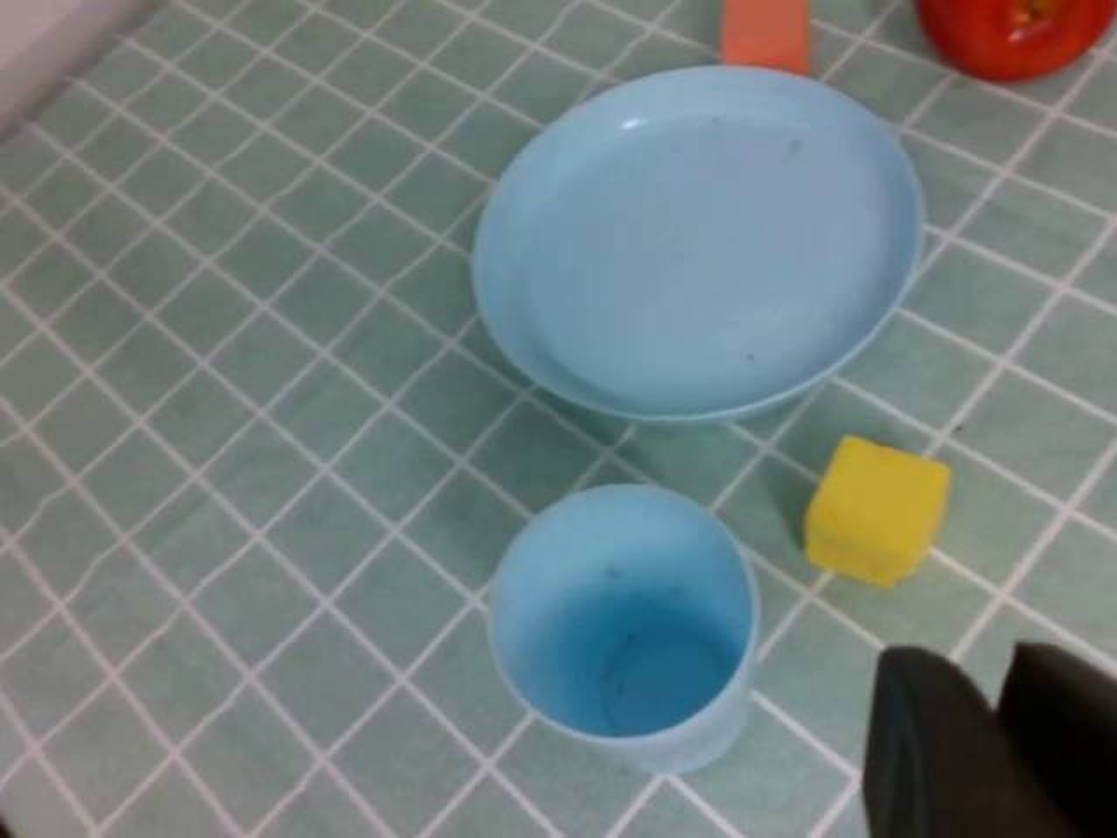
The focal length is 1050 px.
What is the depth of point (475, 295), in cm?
44.9
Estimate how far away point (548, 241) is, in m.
0.483
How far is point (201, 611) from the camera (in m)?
0.433
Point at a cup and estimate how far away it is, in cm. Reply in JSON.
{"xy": [623, 627], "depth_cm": 36.8}
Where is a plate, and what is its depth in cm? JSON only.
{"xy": [697, 236], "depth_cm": 46.3}
